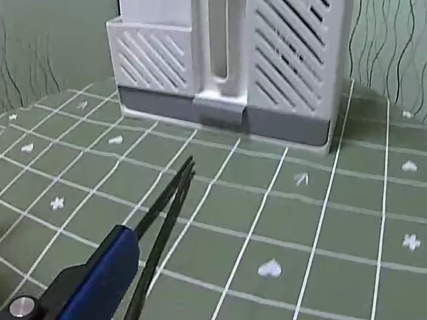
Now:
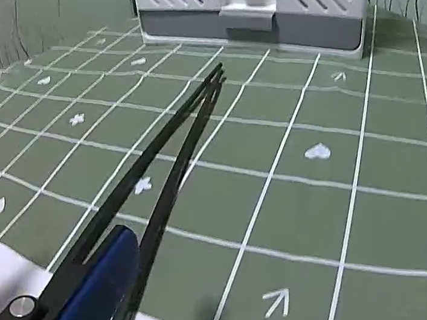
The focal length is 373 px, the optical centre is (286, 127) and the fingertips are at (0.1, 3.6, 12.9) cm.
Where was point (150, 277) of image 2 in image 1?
out of view
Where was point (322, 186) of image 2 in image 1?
[269, 305]
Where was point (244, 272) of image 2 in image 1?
out of view
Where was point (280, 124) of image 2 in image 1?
[240, 234]
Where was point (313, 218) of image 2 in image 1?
out of view
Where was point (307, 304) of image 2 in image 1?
out of view
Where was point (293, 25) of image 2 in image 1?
[263, 119]
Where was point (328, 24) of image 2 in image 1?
[297, 122]
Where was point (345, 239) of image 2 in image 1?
out of view
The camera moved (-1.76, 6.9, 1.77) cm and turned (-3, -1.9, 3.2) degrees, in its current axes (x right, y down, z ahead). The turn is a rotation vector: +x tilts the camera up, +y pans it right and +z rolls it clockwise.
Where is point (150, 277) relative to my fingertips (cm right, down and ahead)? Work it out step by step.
Same point in image 1: out of view, so can't triangulate
Estimated depth ≈ 15.9 cm
Right of the camera ≈ -6.5 cm
Down from the camera ≈ 7.1 cm
From the fingertips = (right, down, depth) - fingertips = (-6.5, 7.1, 15.9) - (0.1, 3.6, 12.9) = (-6.6, 3.5, 3.0) cm
Is that point where the fingertips would close? no
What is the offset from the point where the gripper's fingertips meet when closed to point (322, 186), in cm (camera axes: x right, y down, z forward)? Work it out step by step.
Same point in image 1: (269, 305)
Lens distortion: too large to triangulate
Estimated depth ≈ 20.5 cm
Right of the camera = (x - centre x) × depth / focal length = (322 - 286) × 20.5 / 373 = 2.0 cm
Down from the camera = (y - centre y) × depth / focal length = (186 - 127) × 20.5 / 373 = 3.2 cm
From the fingertips = (right, down, depth) - fingertips = (2.0, 3.2, 20.5) - (0.1, 3.6, 12.9) = (1.9, -0.4, 7.6) cm
Is that point where the fingertips would close? no
